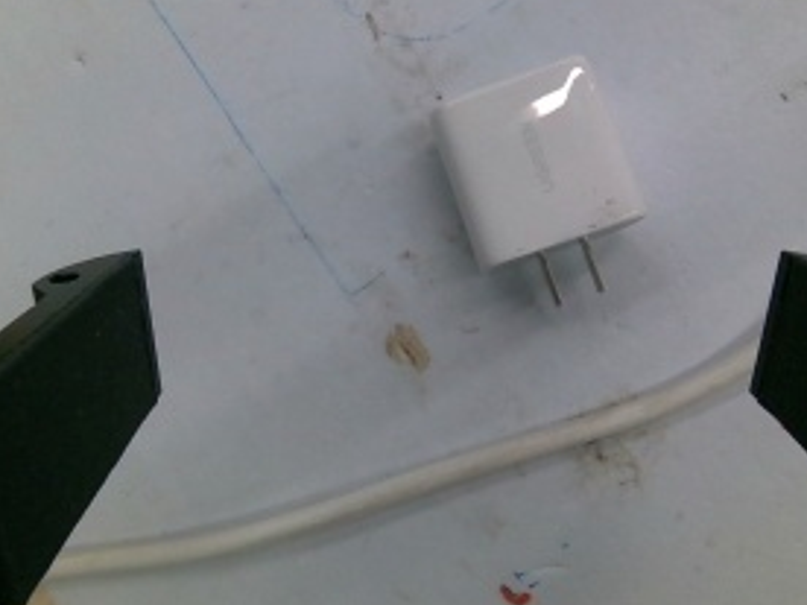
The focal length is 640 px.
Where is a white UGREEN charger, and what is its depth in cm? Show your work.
Location: (542, 182)
Opposite edges: (462, 216), (625, 160)
Apparent size = √((625 - 462)² + (216 - 160)²) = 172 px
True size ≈ 4.6 cm
Distance = focal length × true size / apparent size = 640 × 4.6 / 172 = 17.1 cm
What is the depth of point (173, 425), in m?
0.205
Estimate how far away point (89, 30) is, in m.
0.223
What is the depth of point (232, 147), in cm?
21.2
